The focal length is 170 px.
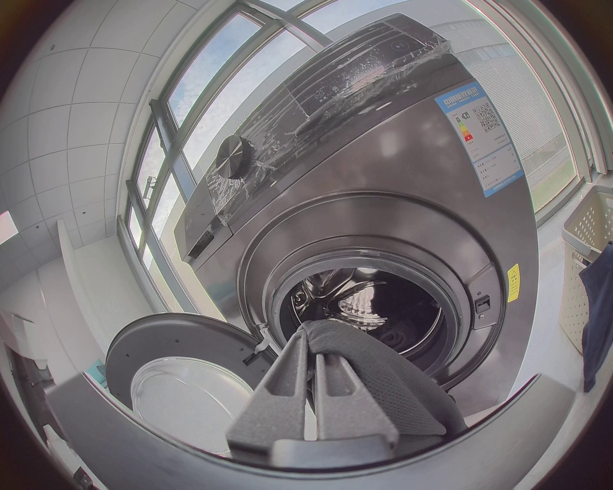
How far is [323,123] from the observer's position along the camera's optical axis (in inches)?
5.65

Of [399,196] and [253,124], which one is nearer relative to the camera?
[399,196]

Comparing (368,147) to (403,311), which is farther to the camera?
(403,311)

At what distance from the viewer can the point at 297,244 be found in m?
0.223

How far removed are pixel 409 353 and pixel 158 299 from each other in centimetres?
372.5

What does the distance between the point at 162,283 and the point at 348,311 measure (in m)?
2.955

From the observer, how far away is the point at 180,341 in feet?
0.784

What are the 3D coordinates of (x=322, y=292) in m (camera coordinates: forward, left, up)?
(0.598, -0.057, -0.174)

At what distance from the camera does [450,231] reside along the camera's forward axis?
0.137 m

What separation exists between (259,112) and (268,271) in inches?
9.00

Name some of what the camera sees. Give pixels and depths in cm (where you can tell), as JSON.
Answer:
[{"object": "control knob", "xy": [233, 156], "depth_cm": 18.5}, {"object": "blue-edged label", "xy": [483, 137]}]

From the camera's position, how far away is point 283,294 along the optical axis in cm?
25.8

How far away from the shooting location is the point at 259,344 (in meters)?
0.312

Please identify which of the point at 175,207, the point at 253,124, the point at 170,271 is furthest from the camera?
the point at 170,271

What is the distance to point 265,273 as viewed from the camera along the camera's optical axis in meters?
0.265

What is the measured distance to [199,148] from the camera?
1.233m

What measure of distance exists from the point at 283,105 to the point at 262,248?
0.192 m

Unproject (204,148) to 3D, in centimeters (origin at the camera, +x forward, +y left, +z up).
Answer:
(121.3, 91.1, 85.9)
